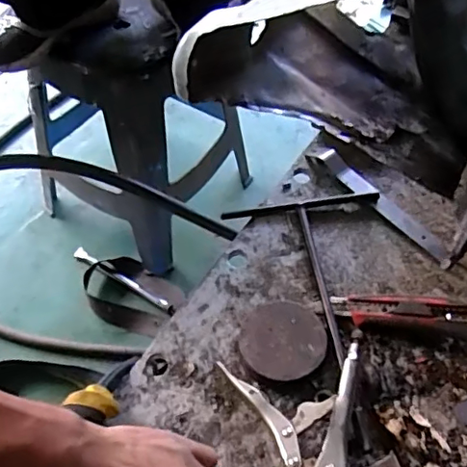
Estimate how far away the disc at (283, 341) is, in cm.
54.9
